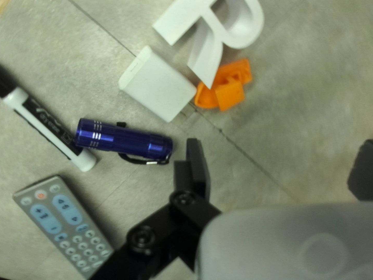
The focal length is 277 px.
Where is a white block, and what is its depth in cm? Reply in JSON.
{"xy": [157, 84], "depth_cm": 22.1}
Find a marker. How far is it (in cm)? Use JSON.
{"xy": [41, 122], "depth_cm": 22.3}
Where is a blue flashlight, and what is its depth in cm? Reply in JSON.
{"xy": [124, 140], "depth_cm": 24.3}
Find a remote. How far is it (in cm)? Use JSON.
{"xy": [70, 222], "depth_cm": 28.0}
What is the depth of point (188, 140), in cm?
14.2
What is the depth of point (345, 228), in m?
0.074
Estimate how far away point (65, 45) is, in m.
0.213
